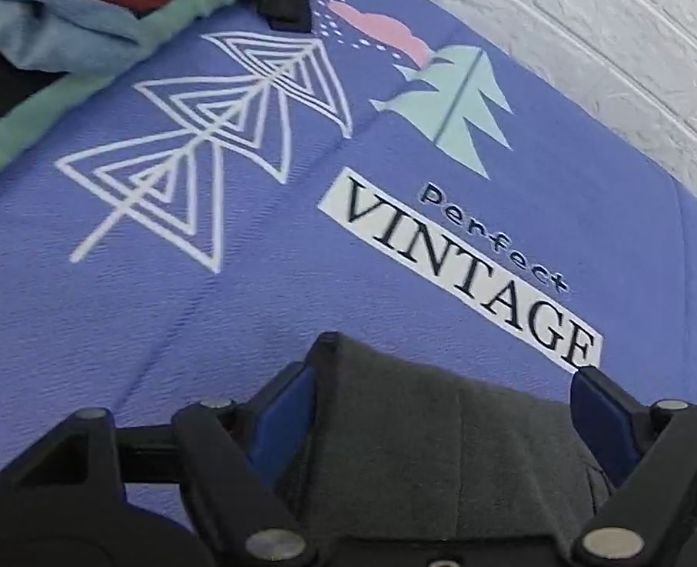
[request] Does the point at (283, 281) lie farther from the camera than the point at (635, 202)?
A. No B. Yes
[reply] A
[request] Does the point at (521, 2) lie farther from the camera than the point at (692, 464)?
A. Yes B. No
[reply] A
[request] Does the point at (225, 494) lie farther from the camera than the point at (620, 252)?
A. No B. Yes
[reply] A
